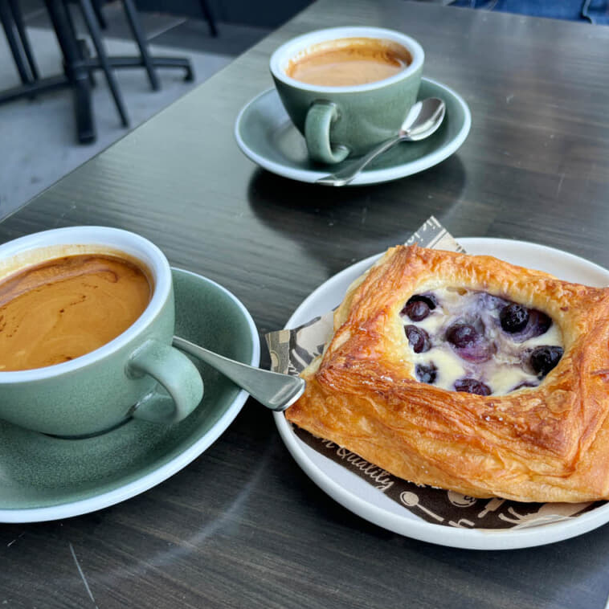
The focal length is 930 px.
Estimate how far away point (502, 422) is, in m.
0.36
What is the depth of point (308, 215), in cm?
54.4
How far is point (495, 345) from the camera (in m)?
0.40
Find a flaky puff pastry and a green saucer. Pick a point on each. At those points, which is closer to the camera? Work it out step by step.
Flaky puff pastry: at (480, 428), depth ≈ 36.1 cm
Green saucer: at (391, 165), depth ≈ 55.8 cm
Comparison: 36.1 < 55.8
Closer to the camera: flaky puff pastry
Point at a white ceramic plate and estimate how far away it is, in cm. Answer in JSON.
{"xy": [459, 536], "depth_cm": 34.0}
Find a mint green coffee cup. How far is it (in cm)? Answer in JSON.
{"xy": [347, 87], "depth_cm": 53.7}
